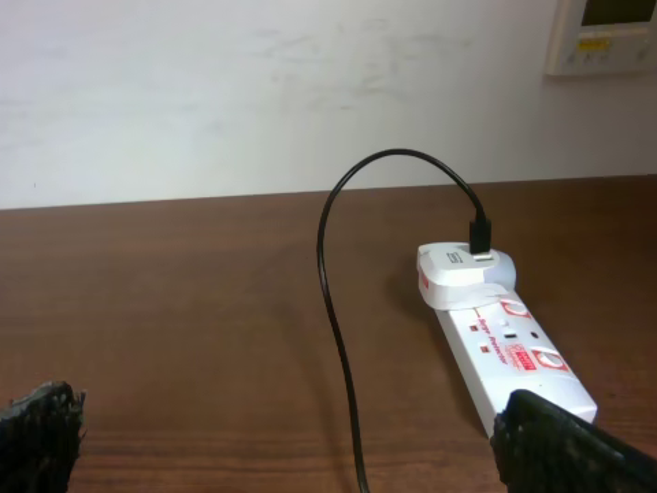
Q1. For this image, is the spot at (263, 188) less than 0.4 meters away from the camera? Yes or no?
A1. No

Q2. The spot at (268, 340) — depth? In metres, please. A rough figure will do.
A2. 0.36 meters

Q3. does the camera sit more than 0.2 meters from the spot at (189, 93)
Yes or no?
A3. Yes

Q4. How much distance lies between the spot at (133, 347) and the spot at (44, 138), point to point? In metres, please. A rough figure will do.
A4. 0.37 meters

